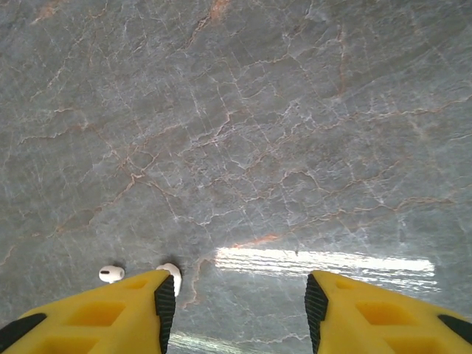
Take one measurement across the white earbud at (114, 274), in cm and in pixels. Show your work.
Physical span: about 2.3 cm
Edge pixels: (99, 274), (124, 274)
Span in the image = 124 - 99 = 25 px
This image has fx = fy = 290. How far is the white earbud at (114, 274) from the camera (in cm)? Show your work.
Depth = focal length * physical span / span in the image = 290 * 2.3 / 25 = 26.7 cm
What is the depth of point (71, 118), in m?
0.266
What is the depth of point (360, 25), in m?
0.168
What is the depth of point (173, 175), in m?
0.237
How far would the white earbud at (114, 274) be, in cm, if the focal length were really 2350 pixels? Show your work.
Depth = focal length * physical span / span in the image = 2350 * 2.3 / 25 = 216.2 cm
